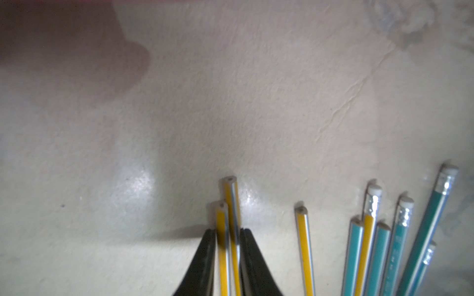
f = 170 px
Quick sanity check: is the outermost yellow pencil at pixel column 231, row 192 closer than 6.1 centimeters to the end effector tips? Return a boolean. True
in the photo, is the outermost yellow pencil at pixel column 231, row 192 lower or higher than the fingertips Higher
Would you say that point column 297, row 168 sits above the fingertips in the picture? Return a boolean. True
